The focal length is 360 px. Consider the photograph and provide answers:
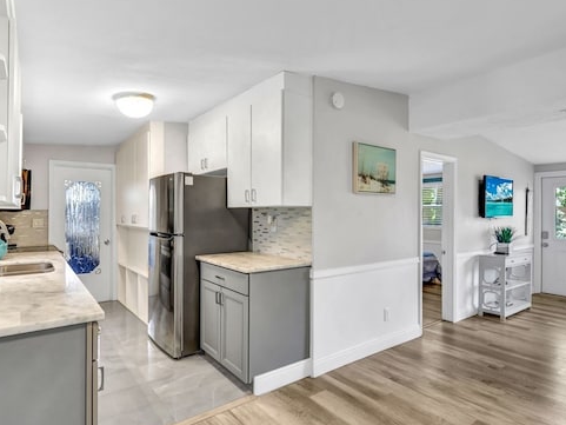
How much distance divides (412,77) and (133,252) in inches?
145

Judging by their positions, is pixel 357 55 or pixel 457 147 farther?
pixel 457 147

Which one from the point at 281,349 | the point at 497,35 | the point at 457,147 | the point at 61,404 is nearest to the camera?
the point at 61,404

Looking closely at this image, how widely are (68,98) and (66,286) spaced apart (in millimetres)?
1844

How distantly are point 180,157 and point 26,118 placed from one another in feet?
5.10

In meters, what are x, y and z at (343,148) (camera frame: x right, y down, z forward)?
(0.47, -0.51, 2.91)

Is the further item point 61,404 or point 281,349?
point 281,349

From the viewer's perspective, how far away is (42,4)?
1.58m

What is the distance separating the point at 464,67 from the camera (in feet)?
8.78

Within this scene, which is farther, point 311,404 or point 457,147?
point 457,147

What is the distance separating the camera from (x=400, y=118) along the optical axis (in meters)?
3.37

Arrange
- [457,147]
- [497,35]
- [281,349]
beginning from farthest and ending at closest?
[457,147] > [281,349] > [497,35]

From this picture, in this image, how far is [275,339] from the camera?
2569 millimetres

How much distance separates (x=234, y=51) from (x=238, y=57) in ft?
0.28

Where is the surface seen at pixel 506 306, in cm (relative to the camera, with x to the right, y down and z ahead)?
(267, 114, 455)

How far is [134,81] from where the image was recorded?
8.48ft

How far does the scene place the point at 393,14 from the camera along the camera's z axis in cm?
188

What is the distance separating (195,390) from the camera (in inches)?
97.6

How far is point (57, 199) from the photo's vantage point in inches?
178

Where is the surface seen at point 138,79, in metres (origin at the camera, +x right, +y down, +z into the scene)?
(-1.07, -0.98, 2.54)

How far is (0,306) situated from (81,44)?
1498mm

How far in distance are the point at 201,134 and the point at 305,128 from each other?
1299 millimetres

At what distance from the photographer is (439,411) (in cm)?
233
